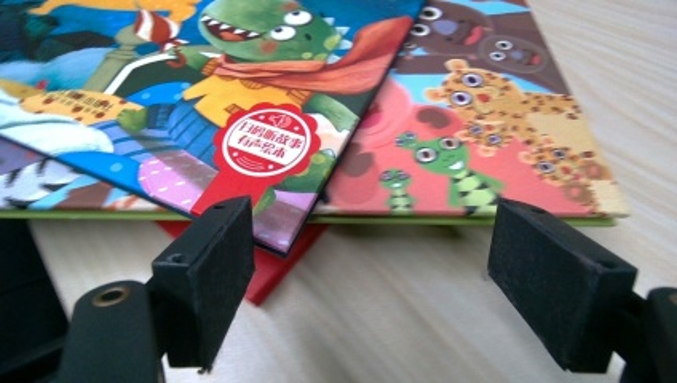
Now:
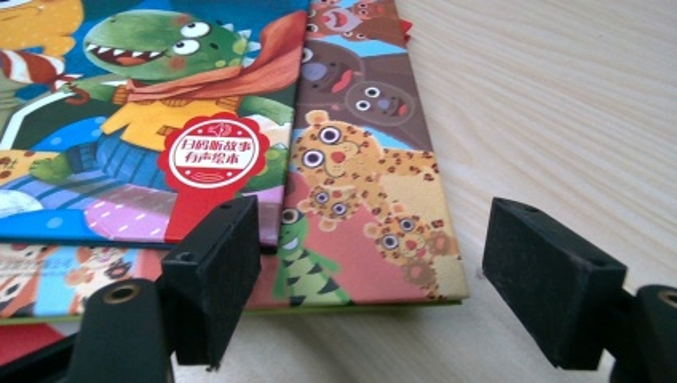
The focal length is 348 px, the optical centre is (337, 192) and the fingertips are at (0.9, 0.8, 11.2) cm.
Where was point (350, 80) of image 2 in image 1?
[481, 34]
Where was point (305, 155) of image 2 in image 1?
[452, 95]
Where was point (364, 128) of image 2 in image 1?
[503, 75]
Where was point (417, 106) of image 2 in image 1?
[549, 56]
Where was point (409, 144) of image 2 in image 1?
[548, 88]
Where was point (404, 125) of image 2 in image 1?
[540, 72]
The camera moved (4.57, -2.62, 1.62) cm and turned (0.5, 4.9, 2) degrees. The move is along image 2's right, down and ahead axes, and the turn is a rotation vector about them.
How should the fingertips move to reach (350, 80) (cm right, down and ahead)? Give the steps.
Same point in image 1: (481, 34)
Lens distortion: small
Corrected for the turn = (481, 34) rotated by (-0.5, -4.9, -2) degrees = (441, 38)
Disparity in x = 441 - 350 = 91 px
Pixels from centre = 441 - 337 = 104 px
Depth = (focal length * move right - pixels from centre * move ahead) / disparity = (348 * 4.57 - 104 * 1.62) / 91 = (1590.36 - 168.48) / 91 = 1421.88 / 91 = 15.6 cm
Right of the camera = (x - centre x) * depth / focal length = (350 - 337) * 15.6 / 348 = 0.6 cm
Down from the camera = (y - centre y) * depth / focal length = (80 - 192) * 15.6 / 348 = -5.0 cm
From the fingertips = (right, down, depth) - fingertips = (0.6, -5.0, 15.6) - (0.9, 0.8, 11.2) = (-0.3, -5.8, 4.4) cm
Would closing now pinch that exact spot? no
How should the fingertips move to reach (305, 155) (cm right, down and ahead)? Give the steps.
Same point in image 1: (452, 95)
Lens distortion: small
Corrected for the turn = (452, 95) rotated by (-0.5, -4.9, -2) degrees = (416, 97)
Disparity in x = 416 - 305 = 111 px
Pixels from centre = 416 - 337 = 79 px
Depth = (focal length * move right - pixels from centre * move ahead) / disparity = (348 * 4.57 - 79 * 1.62) / 111 = (1590.36 - 127.98) / 111 = 1462.38 / 111 = 13.2 cm
Right of the camera = (x - centre x) * depth / focal length = (305 - 337) * 13.2 / 348 = -1.2 cm
Down from the camera = (y - centre y) * depth / focal length = (155 - 192) * 13.2 / 348 = -1.4 cm
From the fingertips = (right, down, depth) - fingertips = (-1.2, -1.4, 13.2) - (0.9, 0.8, 11.2) = (-2.1, -2.2, 2.0) cm
Would closing now pinch that exact spot? no
